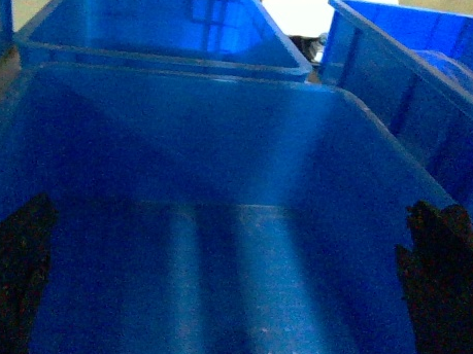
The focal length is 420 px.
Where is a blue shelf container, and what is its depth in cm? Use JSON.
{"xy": [230, 224], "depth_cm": 45.7}
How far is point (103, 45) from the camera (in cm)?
83.3
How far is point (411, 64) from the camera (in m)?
0.544
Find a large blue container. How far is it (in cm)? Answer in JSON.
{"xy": [434, 72], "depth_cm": 50.4}
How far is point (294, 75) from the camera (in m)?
0.440
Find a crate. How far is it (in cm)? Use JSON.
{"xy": [109, 19], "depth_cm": 81.1}
